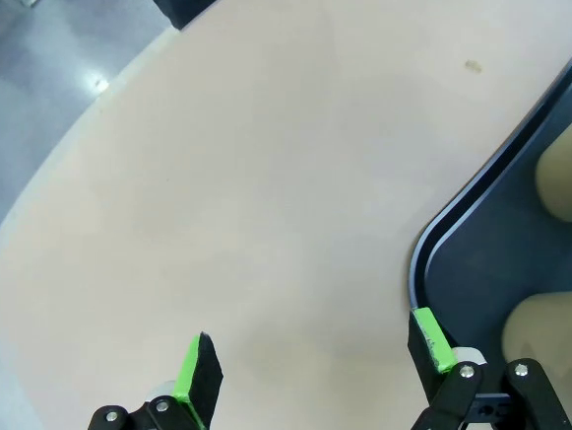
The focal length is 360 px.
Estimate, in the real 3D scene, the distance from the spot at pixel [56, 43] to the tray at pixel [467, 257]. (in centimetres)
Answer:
216.7
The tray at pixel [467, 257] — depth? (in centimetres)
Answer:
25.0
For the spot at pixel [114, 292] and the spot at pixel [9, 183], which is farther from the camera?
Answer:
spot at pixel [9, 183]
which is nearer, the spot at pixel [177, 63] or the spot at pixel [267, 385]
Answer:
spot at pixel [267, 385]
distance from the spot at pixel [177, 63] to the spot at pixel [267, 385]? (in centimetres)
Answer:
31.5
